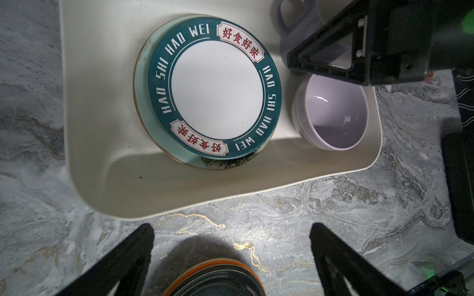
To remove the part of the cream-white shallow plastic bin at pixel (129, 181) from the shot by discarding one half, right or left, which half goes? left
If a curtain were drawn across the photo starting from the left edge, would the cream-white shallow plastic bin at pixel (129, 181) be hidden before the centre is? yes
